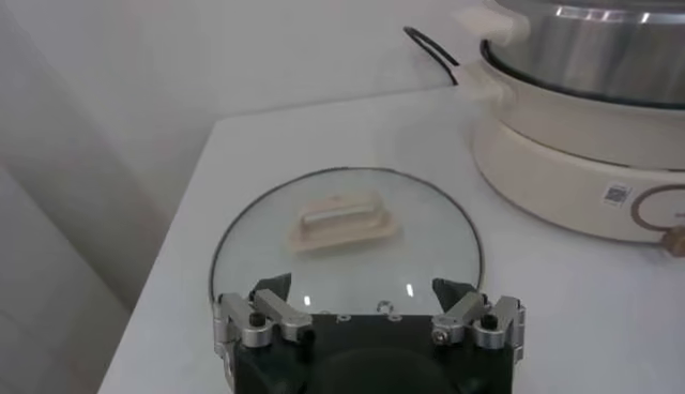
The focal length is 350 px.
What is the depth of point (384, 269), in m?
0.34
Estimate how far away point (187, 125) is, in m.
0.64
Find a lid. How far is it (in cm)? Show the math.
Location: (362, 230)
Opposite edges: (221, 241), (478, 241)
Apparent size = 478 - 221 = 257 px
Actual size ≈ 27.6 cm
Depth = focal length · actual size / apparent size = 350 · 27.6 / 257 = 37.6 cm
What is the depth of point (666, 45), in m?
0.24
